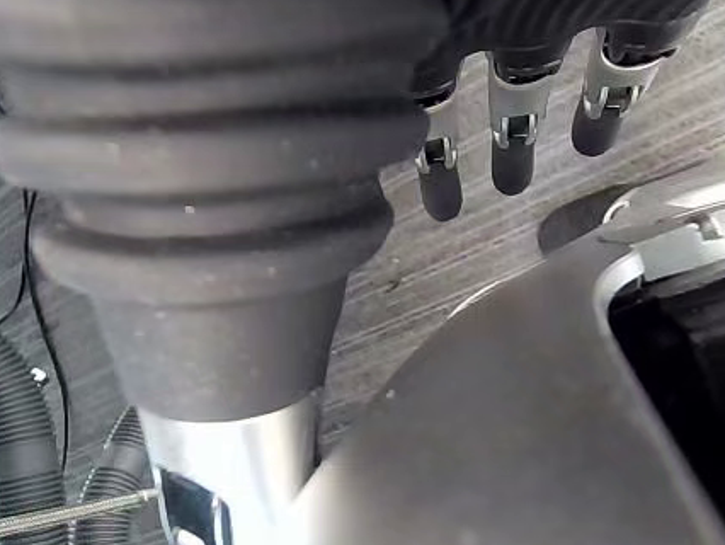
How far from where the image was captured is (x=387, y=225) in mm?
69

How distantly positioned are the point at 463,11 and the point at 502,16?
4.6cm

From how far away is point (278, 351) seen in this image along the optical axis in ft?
0.21

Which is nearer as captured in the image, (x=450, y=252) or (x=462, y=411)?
(x=462, y=411)

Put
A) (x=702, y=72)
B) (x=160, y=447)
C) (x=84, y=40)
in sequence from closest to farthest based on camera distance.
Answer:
1. (x=84, y=40)
2. (x=160, y=447)
3. (x=702, y=72)

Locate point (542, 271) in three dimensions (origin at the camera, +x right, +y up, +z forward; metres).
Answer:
(0.042, 0.000, 0.121)

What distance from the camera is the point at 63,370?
79.2 centimetres

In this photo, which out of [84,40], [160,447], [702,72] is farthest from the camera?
[702,72]

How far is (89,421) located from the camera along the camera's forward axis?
0.78m

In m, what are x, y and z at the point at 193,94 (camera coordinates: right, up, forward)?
(-0.016, 0.017, 0.053)

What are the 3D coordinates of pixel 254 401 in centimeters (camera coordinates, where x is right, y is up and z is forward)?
(-1.4, -1.7, 6.5)

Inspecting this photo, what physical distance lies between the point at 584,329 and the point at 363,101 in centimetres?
3.9

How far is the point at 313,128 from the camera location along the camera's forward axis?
0.188 ft

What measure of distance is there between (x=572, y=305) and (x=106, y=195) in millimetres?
62

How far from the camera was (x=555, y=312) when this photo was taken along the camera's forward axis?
0.07 metres

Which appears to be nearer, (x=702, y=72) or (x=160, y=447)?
(x=160, y=447)

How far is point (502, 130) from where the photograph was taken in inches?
7.92

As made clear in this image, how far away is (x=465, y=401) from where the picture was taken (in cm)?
5.9

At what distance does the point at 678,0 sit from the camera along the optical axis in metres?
0.11

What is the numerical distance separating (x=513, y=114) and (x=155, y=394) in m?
0.17

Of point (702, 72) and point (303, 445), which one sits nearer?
point (303, 445)

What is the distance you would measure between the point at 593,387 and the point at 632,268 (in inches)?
2.06

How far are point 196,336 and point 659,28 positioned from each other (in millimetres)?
135
